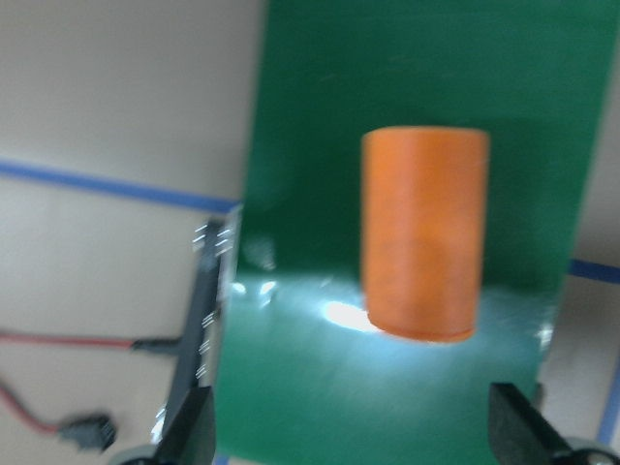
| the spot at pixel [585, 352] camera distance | 0.274 m. |
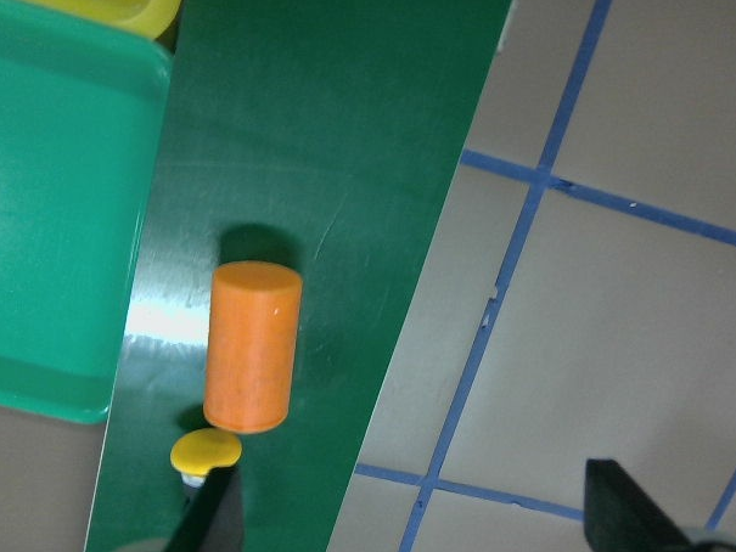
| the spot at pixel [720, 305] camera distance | 0.417 m. |
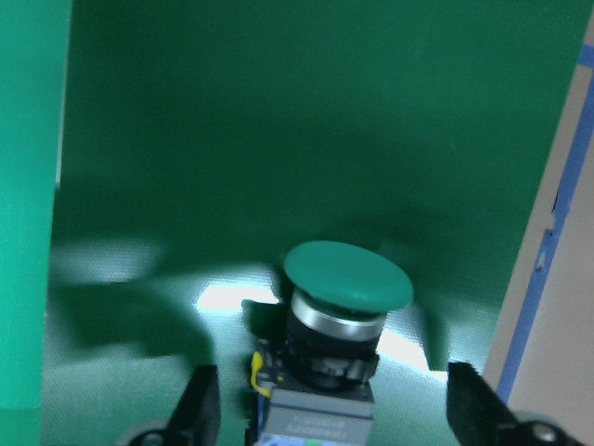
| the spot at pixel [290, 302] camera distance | 0.142 m. |
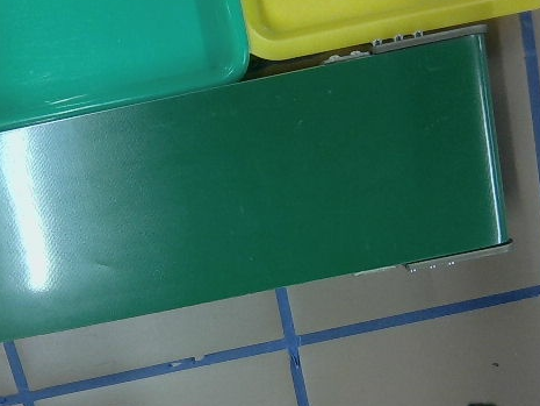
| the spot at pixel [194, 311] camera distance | 0.471 m. |
